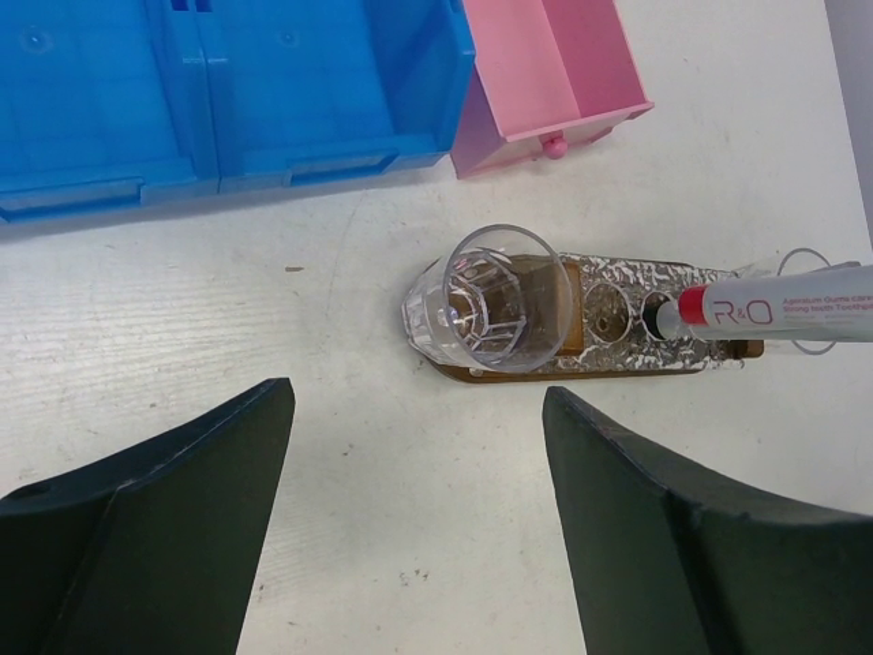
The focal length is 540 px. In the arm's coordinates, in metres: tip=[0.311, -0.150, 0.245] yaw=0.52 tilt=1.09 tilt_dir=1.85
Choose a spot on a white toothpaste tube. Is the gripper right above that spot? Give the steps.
White toothpaste tube: pixel (785, 307)
Where the gripper would land: (284, 405)
Gap right in the image ≈ 0.235 m
Gap up in the image ≈ 0.056 m
Image right, in the arm's axes = (cos(yaw), sin(yaw)) = (cos(0.52), sin(0.52)) = (0.868, 0.497)
Image up, in the arm's axes = (-sin(yaw), cos(yaw)) = (-0.497, 0.868)
Move = gap right × image right + gap up × image up = 0.235 × (0.868, 0.497) + 0.056 × (-0.497, 0.868) = (0.176, 0.165) m
New position = tip + move = (0.311, -0.150) + (0.176, 0.165) = (0.487, 0.015) m
Length of the move = √(0.176² + 0.165²) = 0.241 m
Lined up (within 0.02 m)? 0.241 ≥ 0.02, so no
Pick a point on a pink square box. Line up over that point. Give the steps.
Pink square box: pixel (547, 70)
Where the gripper would land: (284, 405)
Gap right in the image ≈ 0.207 m
Gap up in the image ≈ 0.297 m
Image right, in the arm's axes = (cos(yaw), sin(yaw)) = (cos(0.52), sin(0.52)) = (0.868, 0.497)
Image up, in the arm's axes = (-sin(yaw), cos(yaw)) = (-0.497, 0.868)
Move = gap right × image right + gap up × image up = 0.207 × (0.868, 0.497) + 0.297 × (-0.497, 0.868) = (0.032, 0.361) m
New position = tip + move = (0.311, -0.150) + (0.032, 0.361) = (0.343, 0.211) m
Length of the move = √(0.032² + 0.361²) = 0.362 m
Lined up before moving (within 0.02 m)? 0.362 ≥ 0.02, so no
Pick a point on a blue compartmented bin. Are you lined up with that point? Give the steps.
Blue compartmented bin: pixel (273, 82)
Where the gripper would land: (284, 405)
Gap right in the image ≈ -0.022 m
Gap up in the image ≈ 0.223 m
Image right, in the arm's axes = (cos(yaw), sin(yaw)) = (cos(0.52), sin(0.52)) = (0.868, 0.497)
Image up, in the arm's axes = (-sin(yaw), cos(yaw)) = (-0.497, 0.868)
Move = gap right × image right + gap up × image up = -0.022 × (0.868, 0.497) + 0.223 × (-0.497, 0.868) = (-0.130, 0.183) m
New position = tip + move = (0.311, -0.150) + (-0.130, 0.183) = (0.181, 0.033) m
Length of the move = √((-0.130)² + 0.183²) = 0.224 m
Lined up (within 0.02 m)? 0.224 ≥ 0.02, so no
